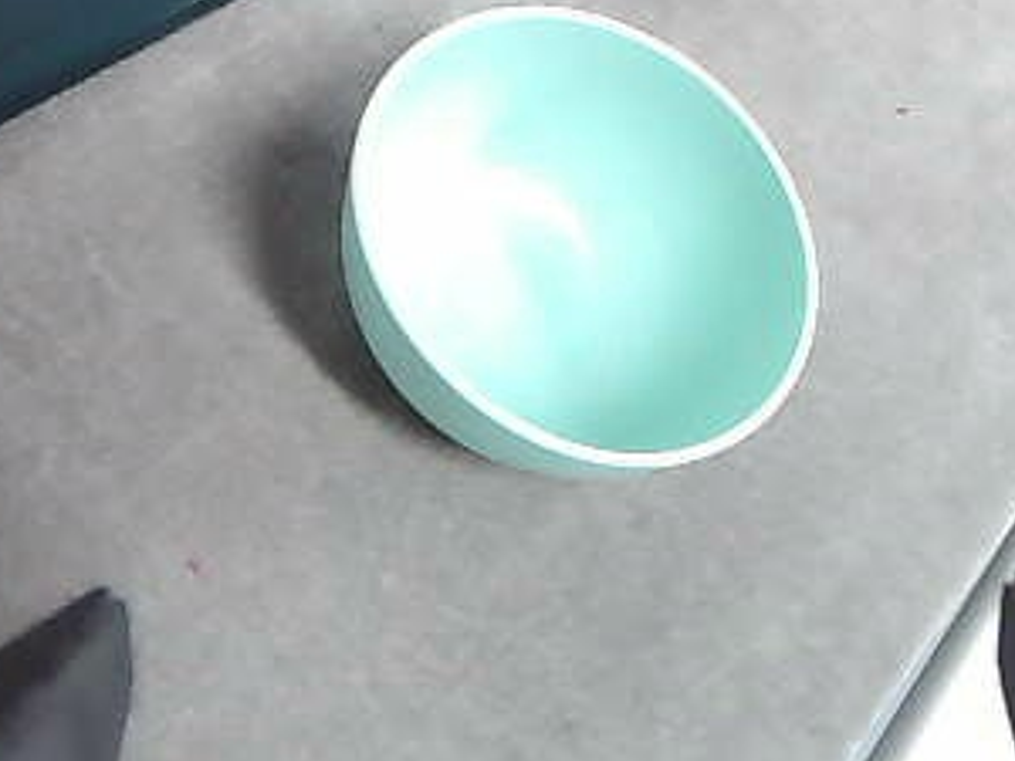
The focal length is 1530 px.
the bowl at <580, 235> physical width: 12.1 centimetres
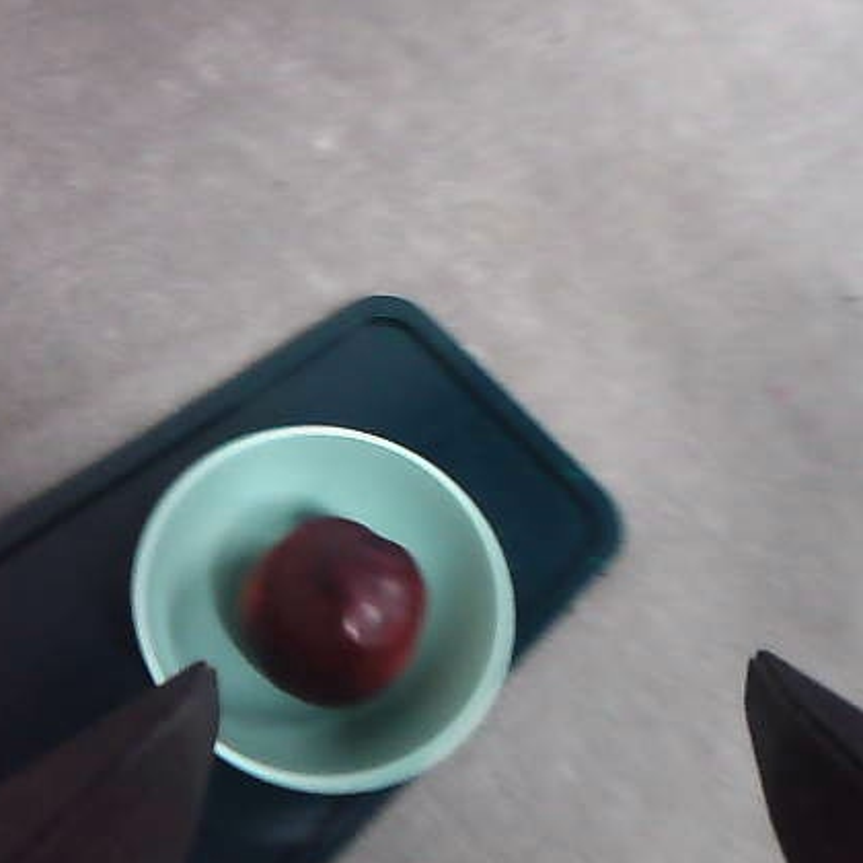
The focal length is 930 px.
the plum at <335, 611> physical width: 6.2 centimetres
